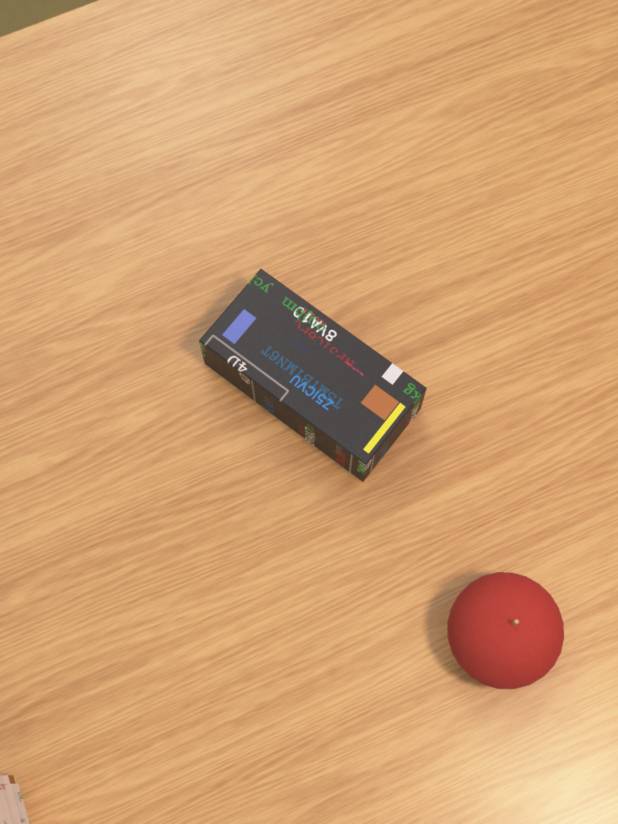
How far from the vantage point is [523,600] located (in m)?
0.703

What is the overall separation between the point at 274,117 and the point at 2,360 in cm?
26.5

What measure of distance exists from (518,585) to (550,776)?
0.413ft

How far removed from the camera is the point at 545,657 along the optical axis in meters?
0.701

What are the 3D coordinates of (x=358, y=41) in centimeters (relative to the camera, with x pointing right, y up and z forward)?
(3.7, 27.9, 89.1)

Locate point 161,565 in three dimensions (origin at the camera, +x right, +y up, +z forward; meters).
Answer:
(-0.097, -0.100, 0.774)

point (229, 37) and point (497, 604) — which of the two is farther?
point (229, 37)

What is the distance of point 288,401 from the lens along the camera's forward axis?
75.7cm

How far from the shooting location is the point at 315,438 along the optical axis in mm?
777

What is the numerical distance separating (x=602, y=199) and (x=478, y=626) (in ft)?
1.104

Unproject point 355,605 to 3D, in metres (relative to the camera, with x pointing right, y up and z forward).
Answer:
(0.030, -0.125, 0.766)

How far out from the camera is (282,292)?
780 millimetres

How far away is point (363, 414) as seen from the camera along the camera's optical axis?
75.5 cm

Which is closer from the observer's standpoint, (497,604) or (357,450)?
(497,604)

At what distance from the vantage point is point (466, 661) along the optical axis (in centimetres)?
71.0

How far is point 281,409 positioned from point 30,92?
12.59 inches

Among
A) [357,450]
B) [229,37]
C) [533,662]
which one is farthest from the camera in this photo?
[229,37]

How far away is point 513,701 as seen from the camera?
74.8cm

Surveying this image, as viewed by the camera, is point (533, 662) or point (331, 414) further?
point (331, 414)

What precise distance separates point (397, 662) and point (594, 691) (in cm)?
12.6

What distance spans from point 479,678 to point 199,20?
1.728 ft

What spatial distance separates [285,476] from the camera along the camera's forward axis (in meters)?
0.791

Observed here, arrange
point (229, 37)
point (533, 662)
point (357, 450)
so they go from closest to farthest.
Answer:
point (533, 662) → point (357, 450) → point (229, 37)
